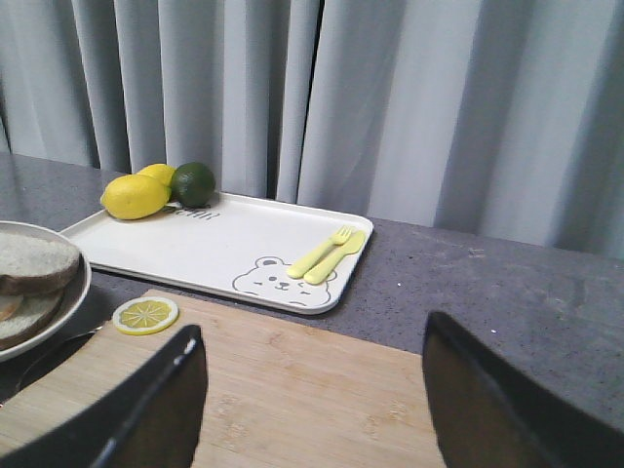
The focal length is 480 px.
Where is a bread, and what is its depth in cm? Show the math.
Location: (35, 311)
Opposite edges: (19, 307), (40, 328)
Size in pixels = sqrt((40 - 19)**2 + (328 - 307)**2) = 30 px
Actual size ~ 2.6 cm
Depth = focal length * actual size / size in pixels = 480 * 2.6 / 30 = 41.6 cm
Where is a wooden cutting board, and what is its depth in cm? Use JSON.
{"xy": [302, 395], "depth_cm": 37.7}
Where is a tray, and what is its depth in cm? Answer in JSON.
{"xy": [232, 248], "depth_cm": 63.0}
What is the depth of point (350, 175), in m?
0.796
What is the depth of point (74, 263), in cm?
46.3
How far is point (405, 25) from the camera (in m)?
0.692
